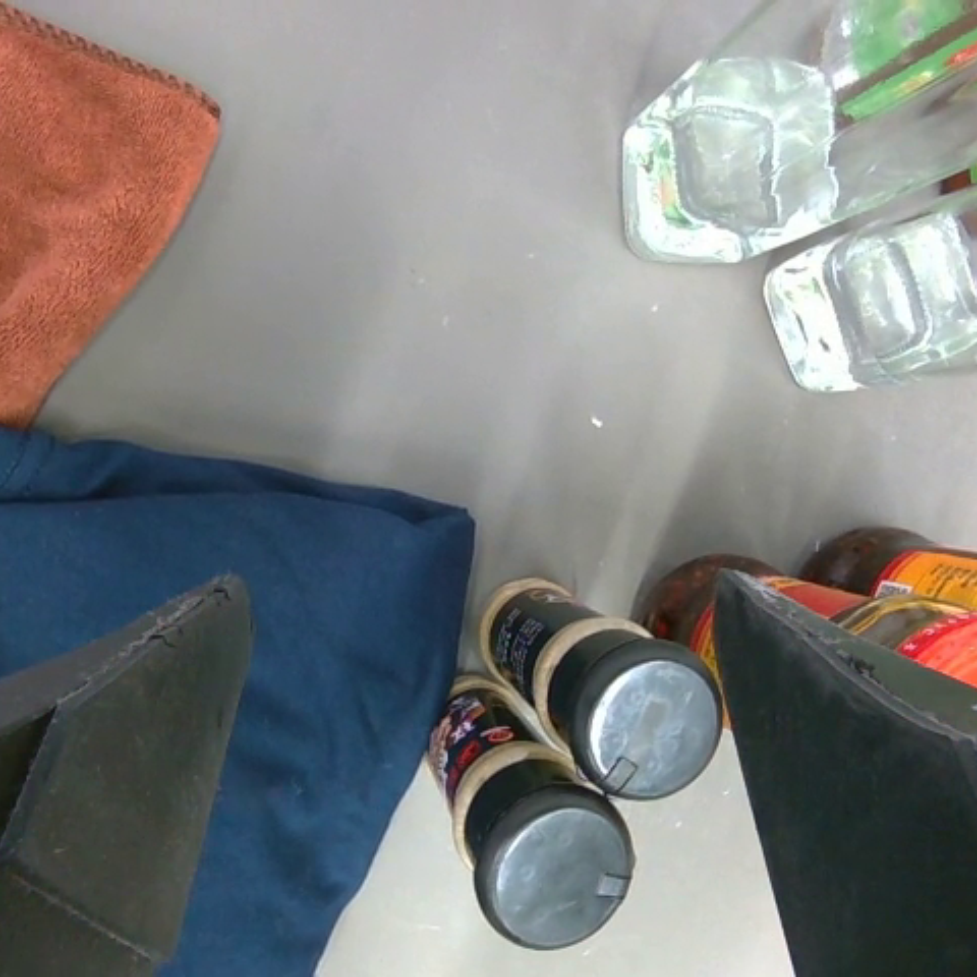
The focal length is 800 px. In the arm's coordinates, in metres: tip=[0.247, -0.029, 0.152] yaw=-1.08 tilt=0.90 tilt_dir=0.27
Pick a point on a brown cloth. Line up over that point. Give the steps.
Brown cloth: pixel (7, 167)
Spot straight below the gripper: (390, 548)
Gap right in the image ~ -0.115 m
Gap up in the image ~ 0.116 m
Image right, in the arm's axes = (cos(yaw), sin(yaw)) = (cos(-1.08), sin(-1.08)) = (0.471, -0.882)
Image up, in the arm's axes = (-sin(yaw), cos(yaw)) = (0.882, 0.471)
Move = gap right * image right + gap up * image up = -0.115 * (0.471, -0.882) + 0.116 * (0.882, 0.471) = (0.048, 0.156) m
New position = tip + move = (0.247, -0.029) + (0.048, 0.156) = (0.295, 0.127) m
Length of the move = sqrt(0.048**2 + 0.156**2) = 0.163 m
Already lined up (within 0.02 m)? 0.163 >= 0.02, so no
